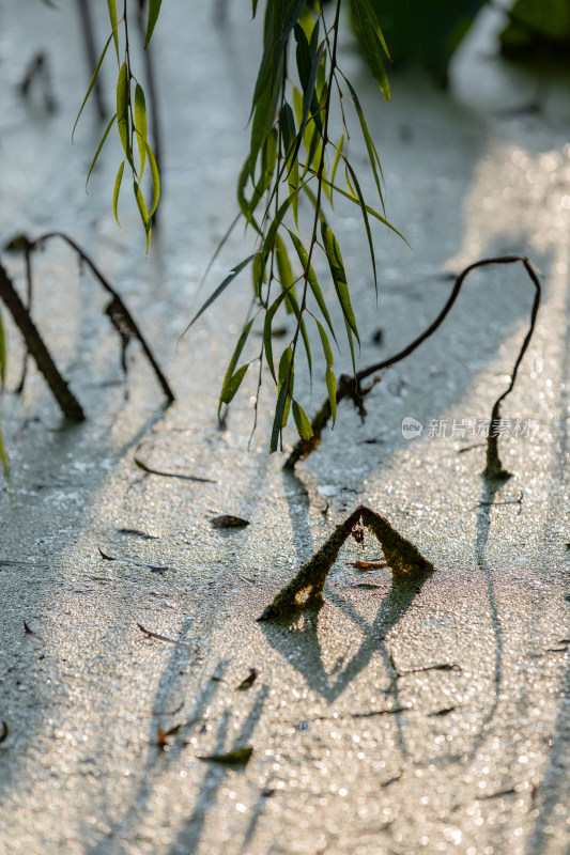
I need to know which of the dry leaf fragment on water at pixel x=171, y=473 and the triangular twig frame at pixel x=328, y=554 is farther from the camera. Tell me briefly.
I'd go with the dry leaf fragment on water.
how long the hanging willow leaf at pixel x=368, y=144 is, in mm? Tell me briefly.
Around 110 millimeters, longest side.
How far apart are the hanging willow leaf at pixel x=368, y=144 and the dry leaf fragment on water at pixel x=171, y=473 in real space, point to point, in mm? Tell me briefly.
About 398 millimeters.
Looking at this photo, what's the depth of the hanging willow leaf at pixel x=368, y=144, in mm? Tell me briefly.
I'd estimate 992 millimeters.
